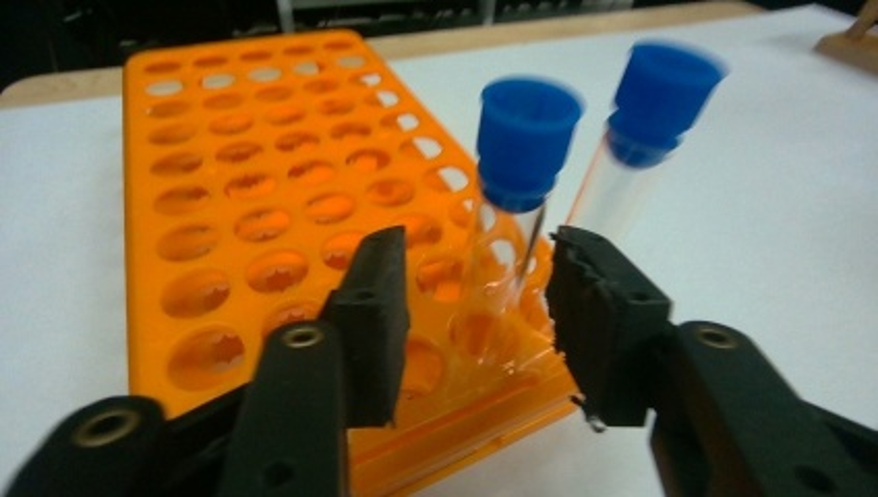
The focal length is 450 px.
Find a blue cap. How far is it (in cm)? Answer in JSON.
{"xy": [531, 110], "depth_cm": 7.4}
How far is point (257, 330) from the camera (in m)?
0.121
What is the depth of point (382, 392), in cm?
7.9
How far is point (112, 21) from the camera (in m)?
1.554
